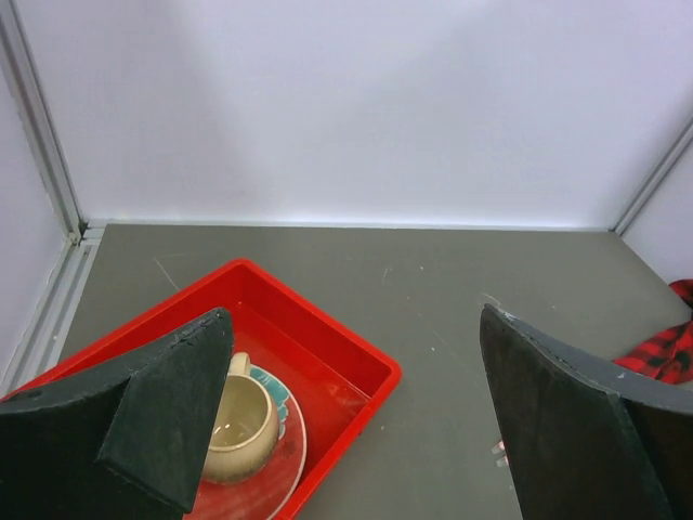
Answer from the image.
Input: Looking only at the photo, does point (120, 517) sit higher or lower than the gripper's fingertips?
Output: lower
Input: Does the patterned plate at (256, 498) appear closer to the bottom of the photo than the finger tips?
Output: yes
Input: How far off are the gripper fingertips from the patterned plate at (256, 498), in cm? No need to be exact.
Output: 38 centimetres
